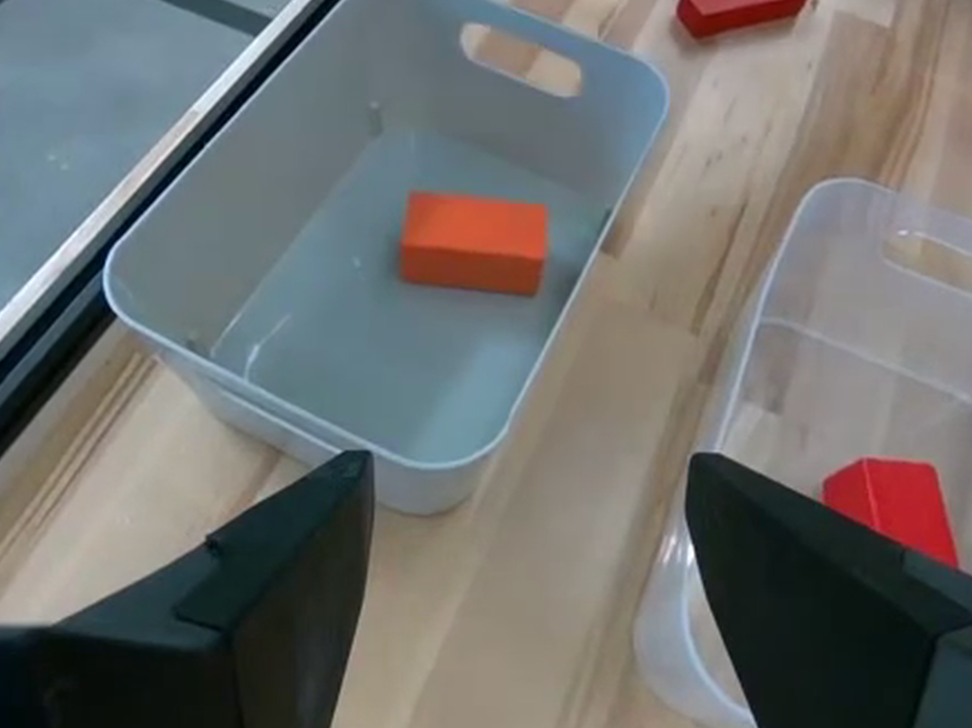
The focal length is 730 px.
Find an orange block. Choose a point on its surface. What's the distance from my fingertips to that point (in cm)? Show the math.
Where the fingertips would meet: pixel (545, 490), depth ≈ 11.0 cm
Orange block: pixel (473, 240), depth ≈ 30.4 cm
Forward = object depth - fingertip depth = 30.4 - 11.0 = 19.4 cm
Right of the fingertips ≈ -1.2 cm
Down from the fingertips ≈ -7.0 cm
Distance = √(forward² + right² + down²) = √(19.4² + (-1.2)² + (-7.0)²) = 20.7 cm
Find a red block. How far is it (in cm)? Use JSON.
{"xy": [888, 502], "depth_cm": 26.3}
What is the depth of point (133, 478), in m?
0.279
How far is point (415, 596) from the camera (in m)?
0.268
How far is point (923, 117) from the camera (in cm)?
41.0
